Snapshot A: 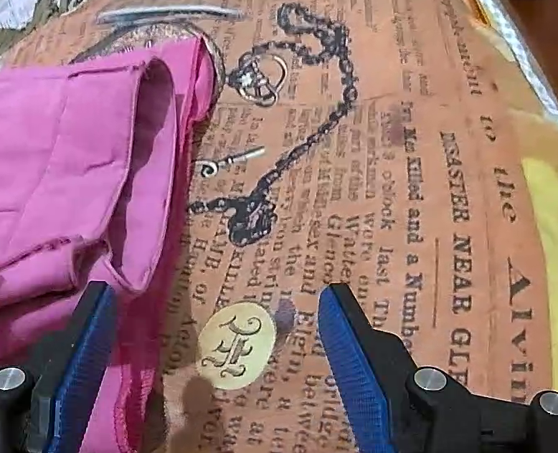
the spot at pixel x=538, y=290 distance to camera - 18.3 centimeters
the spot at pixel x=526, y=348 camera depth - 17.0 centimeters
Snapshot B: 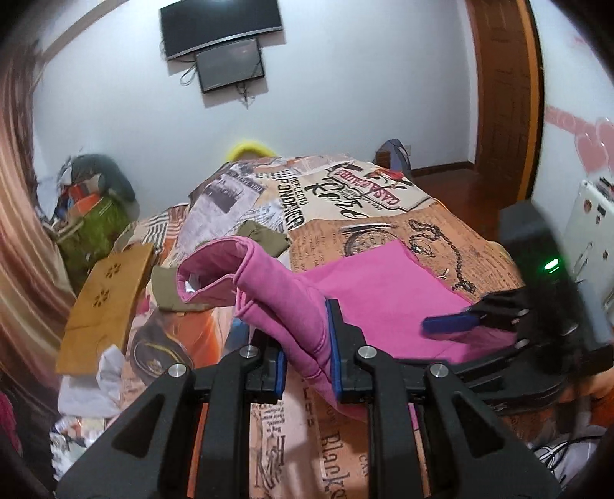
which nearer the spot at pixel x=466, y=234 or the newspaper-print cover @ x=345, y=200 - The spot at pixel x=466, y=234
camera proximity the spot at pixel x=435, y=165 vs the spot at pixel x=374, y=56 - The spot at pixel x=374, y=56
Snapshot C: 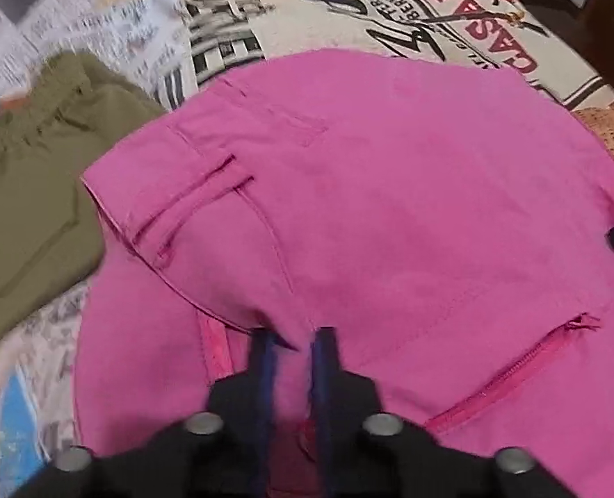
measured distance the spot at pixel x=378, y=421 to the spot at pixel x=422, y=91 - 17.9 centimeters
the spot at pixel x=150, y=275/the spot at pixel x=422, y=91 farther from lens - The spot at pixel x=422, y=91
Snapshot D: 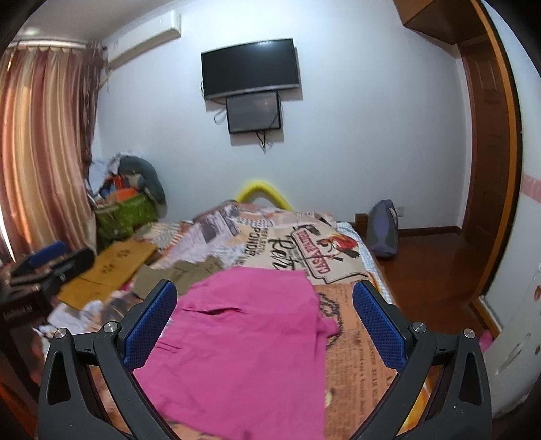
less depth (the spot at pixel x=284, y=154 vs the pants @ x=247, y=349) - The pants @ x=247, y=349
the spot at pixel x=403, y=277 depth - 120.3 centimeters
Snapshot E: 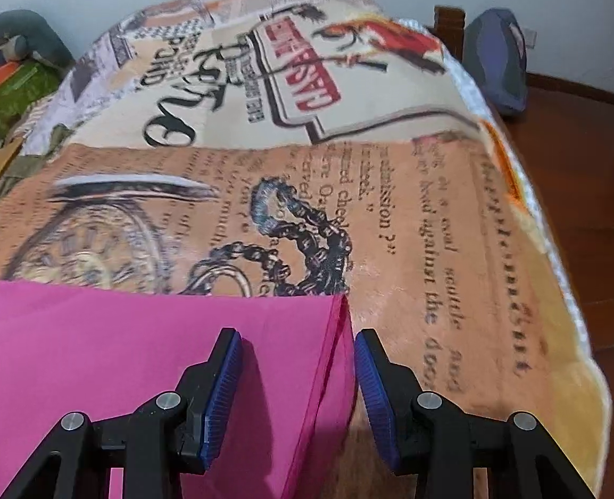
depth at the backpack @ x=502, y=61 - 89.4 centimeters
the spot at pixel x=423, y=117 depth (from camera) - 21.2 centimeters
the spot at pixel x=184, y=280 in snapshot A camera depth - 19.9 centimeters
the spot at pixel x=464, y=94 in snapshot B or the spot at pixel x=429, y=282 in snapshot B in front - The spot at pixel x=429, y=282 in snapshot B
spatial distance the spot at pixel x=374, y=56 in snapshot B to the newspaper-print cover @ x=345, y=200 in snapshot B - 144.6 centimeters
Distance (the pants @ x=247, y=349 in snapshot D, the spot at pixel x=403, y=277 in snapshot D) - 135.9 centimeters
